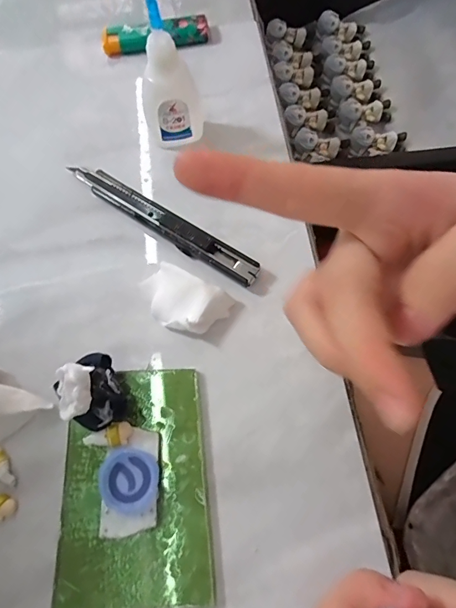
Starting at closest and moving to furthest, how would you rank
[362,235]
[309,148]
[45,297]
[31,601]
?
[362,235] → [31,601] → [45,297] → [309,148]

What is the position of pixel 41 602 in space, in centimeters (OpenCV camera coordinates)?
(-8.0, 12.7, 16.8)

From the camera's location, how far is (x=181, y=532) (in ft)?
0.578

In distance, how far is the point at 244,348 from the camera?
0.210 m

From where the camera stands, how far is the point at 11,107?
279 mm

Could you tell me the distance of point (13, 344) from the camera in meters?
0.215

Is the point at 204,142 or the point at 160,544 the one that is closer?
the point at 160,544

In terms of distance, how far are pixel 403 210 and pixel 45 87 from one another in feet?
0.904

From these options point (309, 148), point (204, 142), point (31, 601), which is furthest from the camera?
point (309, 148)

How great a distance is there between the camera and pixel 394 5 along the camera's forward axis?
0.510m

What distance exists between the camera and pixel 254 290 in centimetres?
22.3

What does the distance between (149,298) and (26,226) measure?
3.84 inches

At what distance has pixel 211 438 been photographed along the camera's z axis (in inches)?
7.56

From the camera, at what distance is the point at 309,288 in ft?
0.507

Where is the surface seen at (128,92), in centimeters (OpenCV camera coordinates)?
(-7.2, -15.3, 28.5)

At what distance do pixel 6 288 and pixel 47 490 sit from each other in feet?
0.379

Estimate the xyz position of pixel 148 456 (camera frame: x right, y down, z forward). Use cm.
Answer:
(-3.7, 7.2, 18.5)

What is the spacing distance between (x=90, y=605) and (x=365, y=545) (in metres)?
0.121

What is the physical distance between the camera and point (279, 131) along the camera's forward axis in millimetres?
264

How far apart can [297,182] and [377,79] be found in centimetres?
46.9

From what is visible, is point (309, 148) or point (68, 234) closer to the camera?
point (68, 234)

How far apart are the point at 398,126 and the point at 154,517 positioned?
1.621 feet

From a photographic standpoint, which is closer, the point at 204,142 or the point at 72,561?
the point at 72,561
